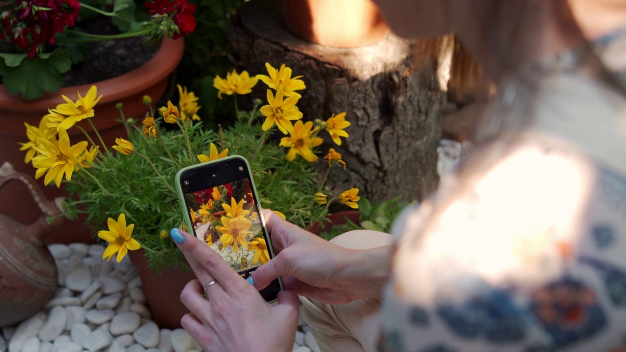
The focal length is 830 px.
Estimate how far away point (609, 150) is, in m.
0.508
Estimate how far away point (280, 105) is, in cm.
75.3
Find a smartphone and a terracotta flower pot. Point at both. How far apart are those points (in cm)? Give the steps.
Smartphone: at (227, 214), depth ≈ 73.9 cm
Terracotta flower pot: at (162, 291), depth ≈ 89.7 cm
Gap across the image ≈ 12.6 cm
Depth gap = 89.7 - 73.9 = 15.8 cm
Straight-line distance = √(gap across the image² + depth gap²) = √(12.6² + 15.8²) = 20.2 cm
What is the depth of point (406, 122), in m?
1.020
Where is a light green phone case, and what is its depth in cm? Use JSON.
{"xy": [251, 183], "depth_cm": 74.7}
